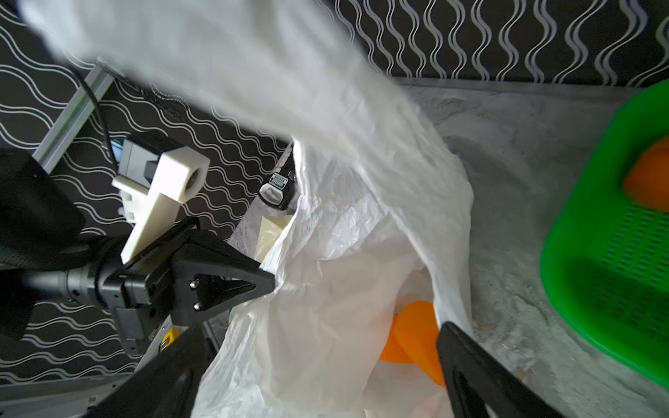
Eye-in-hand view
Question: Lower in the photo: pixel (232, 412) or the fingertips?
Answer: Pixel (232, 412).

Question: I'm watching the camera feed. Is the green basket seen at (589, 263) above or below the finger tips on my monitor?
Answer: Above.

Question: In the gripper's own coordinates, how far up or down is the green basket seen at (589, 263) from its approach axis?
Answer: 8.9 cm down.

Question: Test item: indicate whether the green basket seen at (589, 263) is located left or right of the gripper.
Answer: Right.

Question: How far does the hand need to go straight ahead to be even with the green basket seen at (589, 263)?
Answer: 15.2 cm.

